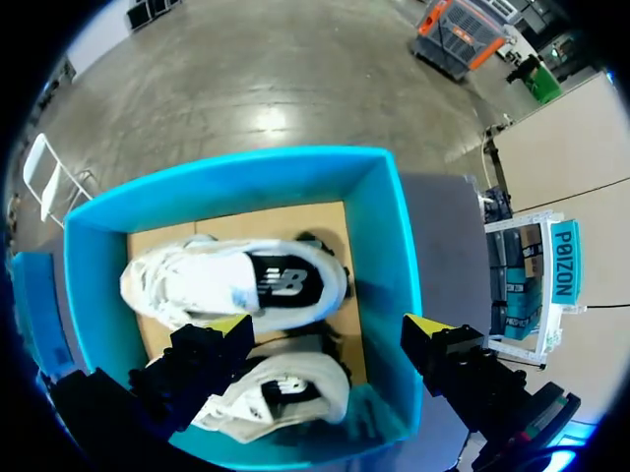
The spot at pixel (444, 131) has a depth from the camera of 142.5 cm.
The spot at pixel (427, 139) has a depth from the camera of 135.9 cm.
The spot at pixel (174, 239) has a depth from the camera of 23.4 cm.
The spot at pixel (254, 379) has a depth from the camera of 16.4 cm.
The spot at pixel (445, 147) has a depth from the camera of 139.7 cm.
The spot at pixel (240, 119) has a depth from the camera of 107.1 cm.
